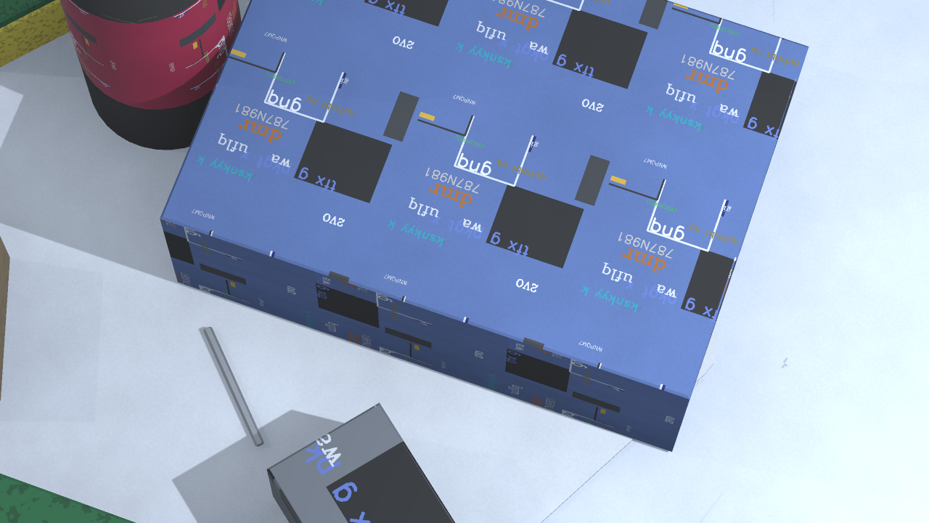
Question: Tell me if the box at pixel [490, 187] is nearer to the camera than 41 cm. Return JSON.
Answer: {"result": false}

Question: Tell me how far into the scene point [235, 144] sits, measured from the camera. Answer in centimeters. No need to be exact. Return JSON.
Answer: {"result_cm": 93}

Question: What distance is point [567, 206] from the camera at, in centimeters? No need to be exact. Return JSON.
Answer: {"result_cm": 92}

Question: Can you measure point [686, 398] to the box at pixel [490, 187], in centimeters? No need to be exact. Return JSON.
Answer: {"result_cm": 10}

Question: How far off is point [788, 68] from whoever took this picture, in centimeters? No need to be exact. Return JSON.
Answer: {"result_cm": 94}

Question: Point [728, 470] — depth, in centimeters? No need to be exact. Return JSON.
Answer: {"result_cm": 97}

